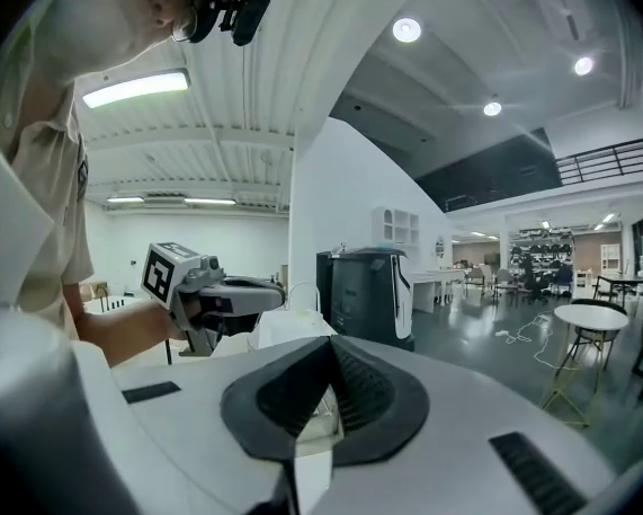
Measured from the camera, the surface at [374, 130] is 5411 millimetres away.
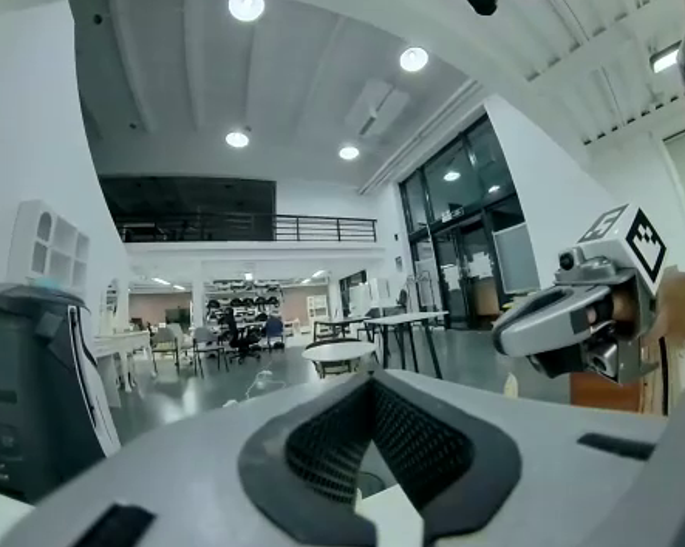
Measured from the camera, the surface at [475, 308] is 4816 millimetres away.
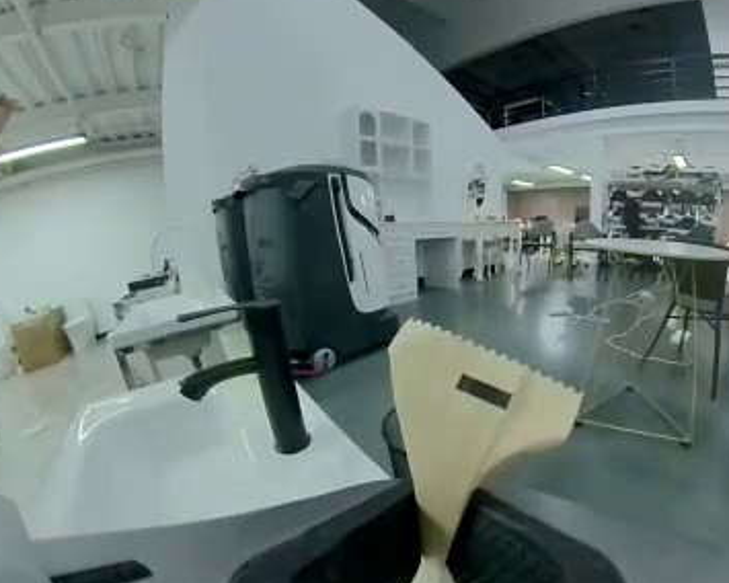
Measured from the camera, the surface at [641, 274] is 3550 millimetres away.
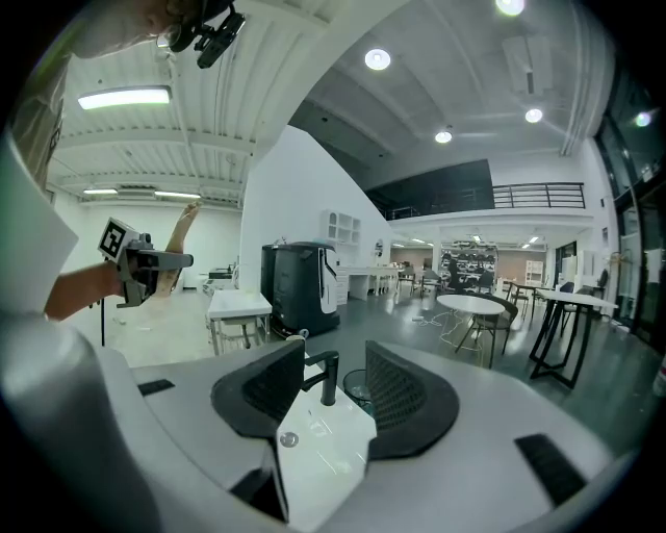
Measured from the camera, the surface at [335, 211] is 3193 millimetres away.
